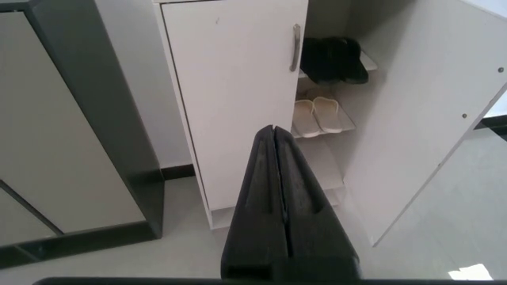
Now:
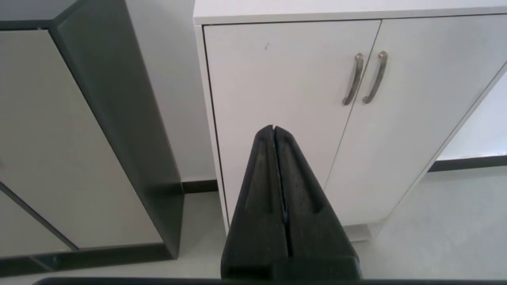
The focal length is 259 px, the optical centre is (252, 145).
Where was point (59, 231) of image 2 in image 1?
[43, 216]
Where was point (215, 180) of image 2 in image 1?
[191, 165]
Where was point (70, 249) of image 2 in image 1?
[55, 235]
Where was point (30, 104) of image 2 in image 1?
[11, 82]
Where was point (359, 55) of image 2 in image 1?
[296, 25]
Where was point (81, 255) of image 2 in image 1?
[68, 241]
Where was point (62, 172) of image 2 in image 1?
[45, 150]
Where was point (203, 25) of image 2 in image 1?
[161, 4]
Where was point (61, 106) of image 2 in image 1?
[40, 84]
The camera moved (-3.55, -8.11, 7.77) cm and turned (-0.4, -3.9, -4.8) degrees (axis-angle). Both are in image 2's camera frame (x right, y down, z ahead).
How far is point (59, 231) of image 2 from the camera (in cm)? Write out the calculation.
In image 1: (43, 216)
Lens distortion: small
With the camera's turn undone = (43, 216) rotated by (0.4, 3.9, 4.8) degrees = (66, 194)
Disparity in y = 194 − 231 = -37 px
Pixels from centre = 194 − 145 = 49 px
Depth = (focal length × move down − pixels from centre × move ahead) ÷ disparity = (259 × (-8.11) − 49 × 7.77) ÷ (-37) = (-2100.49 − 380.73) ÷ (-37) = -2481.22 ÷ (-37) = 67.1 cm
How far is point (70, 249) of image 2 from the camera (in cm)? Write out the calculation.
In image 1: (55, 235)
Lens distortion: small
With the camera's turn undone = (55, 235) rotated by (0.4, 3.9, 4.8) degrees = (76, 213)
Disparity in y = 213 − 249 = -36 px
Pixels from centre = 213 − 145 = 68 px
Depth = (focal length × move down − pixels from centre × move ahead) ÷ disparity = (259 × (-8.11) − 68 × 7.77) ÷ (-36) = (-2100.49 − 528.36) ÷ (-36) = -2628.85 ÷ (-36) = 73.0 cm
